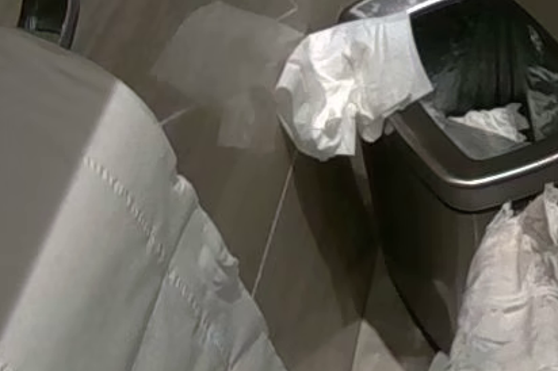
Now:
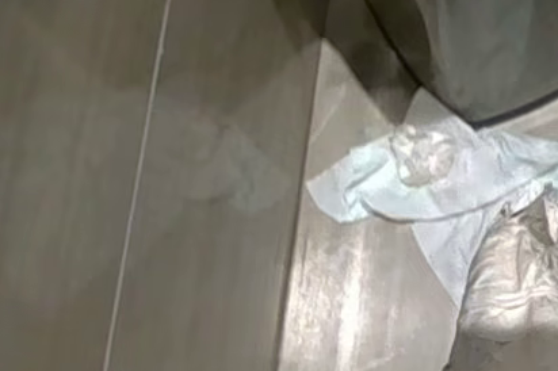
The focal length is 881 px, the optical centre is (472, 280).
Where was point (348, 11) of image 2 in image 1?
[383, 301]
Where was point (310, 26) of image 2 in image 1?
[354, 307]
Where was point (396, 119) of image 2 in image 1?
out of view
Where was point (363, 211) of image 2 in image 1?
out of view
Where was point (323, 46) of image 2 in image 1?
[362, 324]
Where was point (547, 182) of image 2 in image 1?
out of view
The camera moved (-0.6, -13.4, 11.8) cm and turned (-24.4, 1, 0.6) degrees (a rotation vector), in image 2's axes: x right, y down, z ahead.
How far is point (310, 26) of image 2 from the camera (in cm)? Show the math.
Match in image 1: (354, 307)
Lens distortion: small
Without the rotation = (354, 307) rotated by (24.4, -1, -0.6) degrees = (326, -86)
Disparity in y = -86 - 26 = -112 px
Pixels from centre = -86 - 280 = -366 px
Depth = (focal length * move down - pixels from centre * move ahead) / disparity = (881 * (-13.4) - (-366) * 11.8) / (-112) = (-11805.4 - (-4318.8)) / (-112) = -7486.6 / (-112) = 66.8 cm
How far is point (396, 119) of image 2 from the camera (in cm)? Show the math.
Match in image 1: out of view, so can't triangulate
Depth by eye: about 70.0 cm
